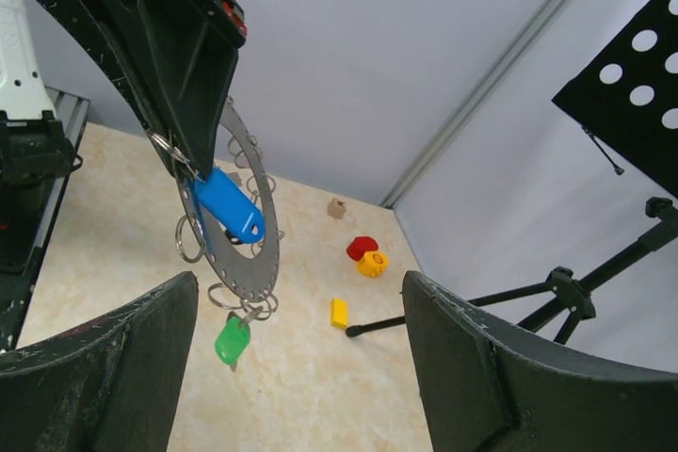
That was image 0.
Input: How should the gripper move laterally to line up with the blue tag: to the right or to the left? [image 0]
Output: Left.
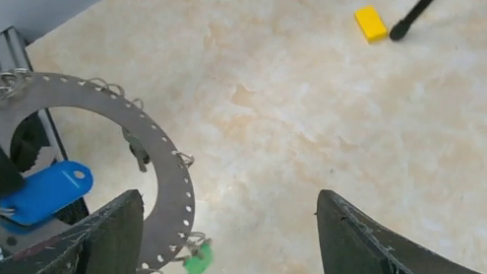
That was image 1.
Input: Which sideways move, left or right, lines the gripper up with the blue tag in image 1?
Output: Left.
